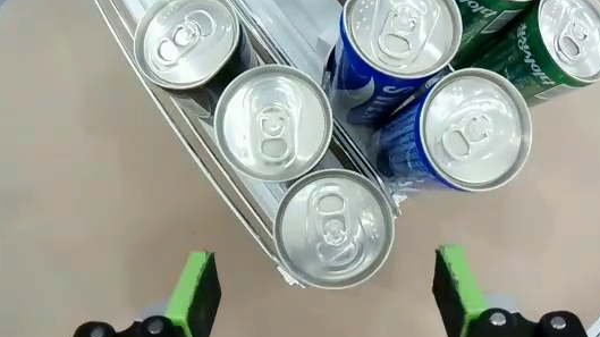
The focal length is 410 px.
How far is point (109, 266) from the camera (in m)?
0.28
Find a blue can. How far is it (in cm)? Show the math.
Position in the image: (399, 38)
Opposite edges: (345, 6), (422, 83)
Size in pixels = √((422 - 345)² + (83 - 6)²) = 109 px
Actual size ≈ 4.7 cm
Distance from the camera = focal length × actual size / size in pixels = 410 × 4.7 / 109 = 17.7 cm
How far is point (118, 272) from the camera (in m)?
0.28
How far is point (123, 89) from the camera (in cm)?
29.9
